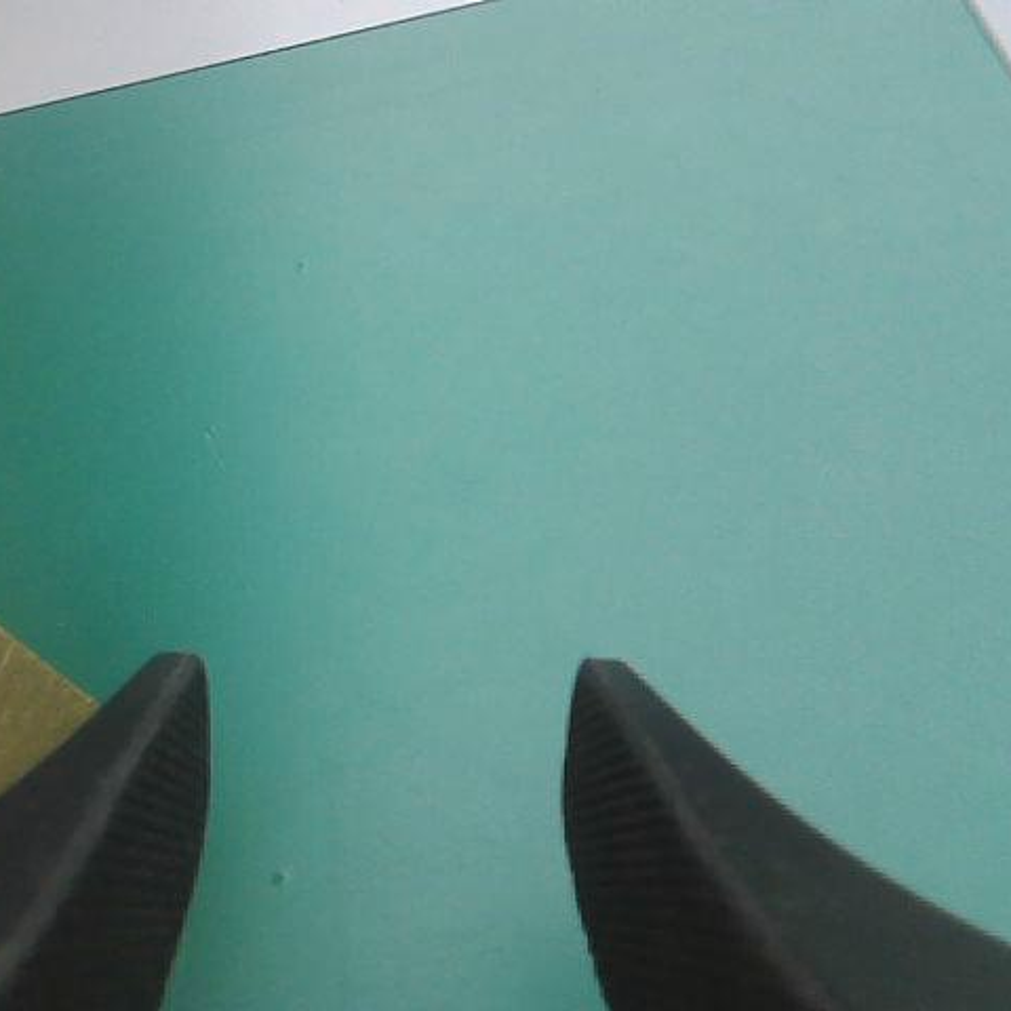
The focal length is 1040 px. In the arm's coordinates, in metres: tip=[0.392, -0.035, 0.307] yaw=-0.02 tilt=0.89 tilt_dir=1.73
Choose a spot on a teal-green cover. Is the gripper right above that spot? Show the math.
Teal-green cover: at (411, 367)
Where the gripper would land: (528, 924)
Offset right in the image: about -0.036 m
Offset up in the image: about 0.205 m
Image right, in the arm's axes = (cos(yaw), sin(yaw)) = (cos(-0.02), sin(-0.02)) = (1.000, -0.020)
Image up, in the arm's axes = (-sin(yaw), cos(yaw)) = (0.020, 1.000)
Move = offset right * image right + offset up * image up = -0.036 * (1.000, -0.020) + 0.205 * (0.020, 1.000) = (-0.032, 0.206) m
Target = tip + move = (0.392, -0.035) + (-0.032, 0.206) = (0.360, 0.171) m
Length of the move = sqrt((-0.032)^2 + 0.206^2) = 0.208 m
Lined up (within 0.02 m)? 0.208 >= 0.02, so no
